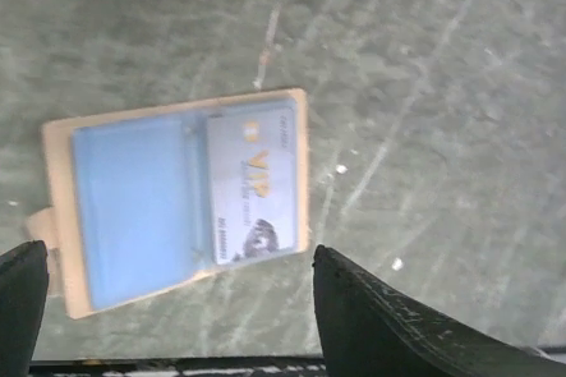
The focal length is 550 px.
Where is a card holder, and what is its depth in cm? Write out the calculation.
Location: (125, 223)
Edges: (159, 108), (183, 284)
Apparent size = √((183 - 159)² + (284 - 108)²) = 178 px
True size ≈ 9.8 cm
Distance = focal length · true size / apparent size = 550 · 9.8 / 178 = 30.3 cm
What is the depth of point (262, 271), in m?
0.354
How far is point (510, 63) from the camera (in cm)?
44.9
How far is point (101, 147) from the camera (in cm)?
26.8
